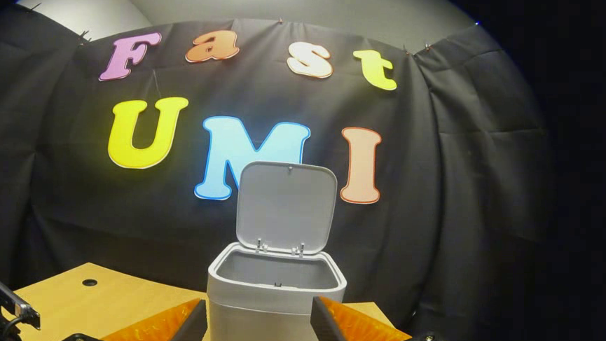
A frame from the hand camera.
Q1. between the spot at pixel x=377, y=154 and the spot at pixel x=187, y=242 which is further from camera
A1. The spot at pixel x=377, y=154 is more distant.

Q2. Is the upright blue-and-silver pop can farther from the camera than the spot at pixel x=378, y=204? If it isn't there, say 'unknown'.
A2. unknown

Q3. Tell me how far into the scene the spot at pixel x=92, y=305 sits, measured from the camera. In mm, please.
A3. 269 mm or so.

